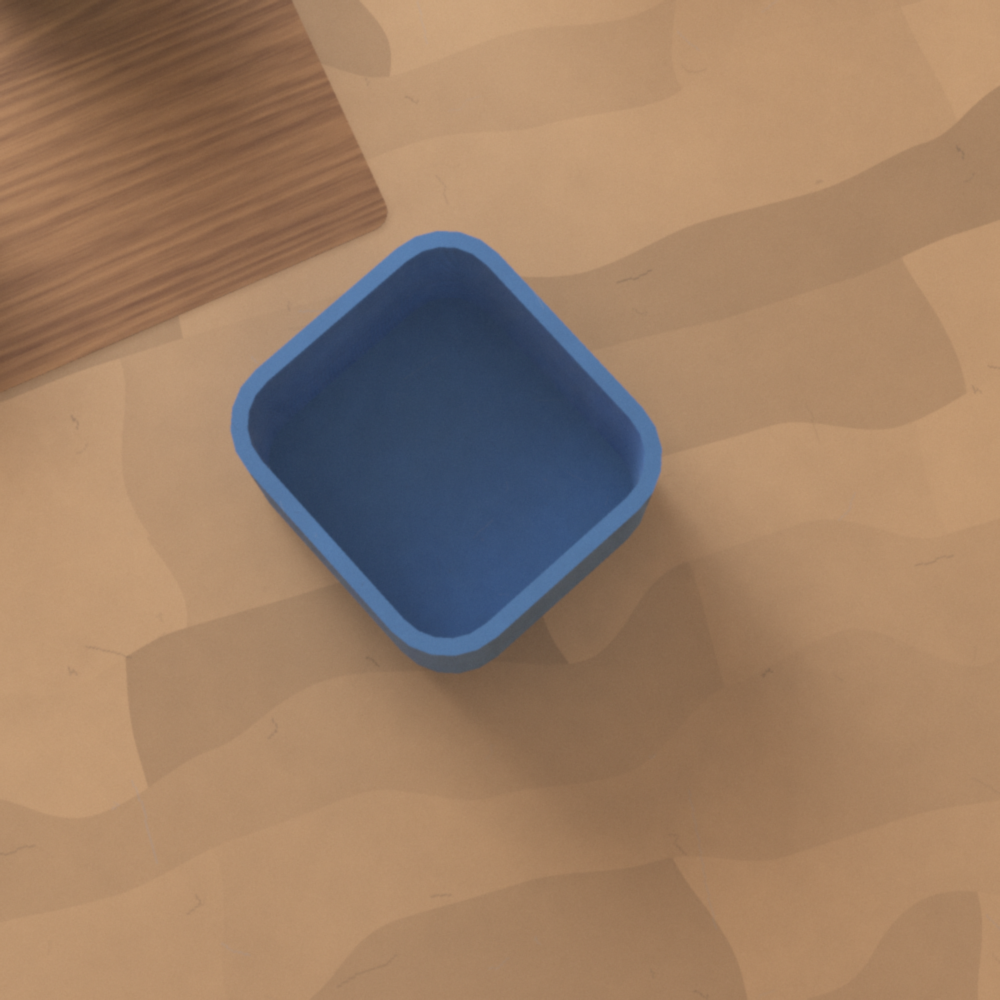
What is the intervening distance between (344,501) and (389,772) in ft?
0.360

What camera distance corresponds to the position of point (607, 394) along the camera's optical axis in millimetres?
750

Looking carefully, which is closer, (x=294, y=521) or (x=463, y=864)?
(x=294, y=521)

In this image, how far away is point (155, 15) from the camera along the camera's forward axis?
0.853 m

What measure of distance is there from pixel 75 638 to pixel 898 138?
39.6 centimetres

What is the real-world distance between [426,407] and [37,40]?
0.229m

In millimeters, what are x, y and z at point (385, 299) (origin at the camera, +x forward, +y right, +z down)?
(781, -44, -77)

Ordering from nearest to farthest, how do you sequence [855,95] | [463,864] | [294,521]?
[294,521], [463,864], [855,95]

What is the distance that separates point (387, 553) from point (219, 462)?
7.8 cm

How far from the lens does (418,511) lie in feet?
2.669

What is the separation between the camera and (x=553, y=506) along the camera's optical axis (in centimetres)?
81.4

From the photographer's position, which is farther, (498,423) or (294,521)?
(498,423)

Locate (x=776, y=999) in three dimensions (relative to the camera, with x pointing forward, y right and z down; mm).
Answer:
(783, 107, 193)

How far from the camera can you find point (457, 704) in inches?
31.61

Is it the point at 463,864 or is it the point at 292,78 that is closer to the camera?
the point at 463,864

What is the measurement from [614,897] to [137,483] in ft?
0.828

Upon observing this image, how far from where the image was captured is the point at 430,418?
0.820 metres

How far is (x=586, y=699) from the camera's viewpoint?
0.803 m

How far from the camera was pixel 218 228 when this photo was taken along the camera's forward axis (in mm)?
837

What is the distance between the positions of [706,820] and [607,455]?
151mm

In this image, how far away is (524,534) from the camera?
0.812 metres

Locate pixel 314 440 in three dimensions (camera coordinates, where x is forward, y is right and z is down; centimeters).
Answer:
(81.9, -7.5, -2.4)

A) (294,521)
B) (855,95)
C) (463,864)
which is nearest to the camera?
(294,521)
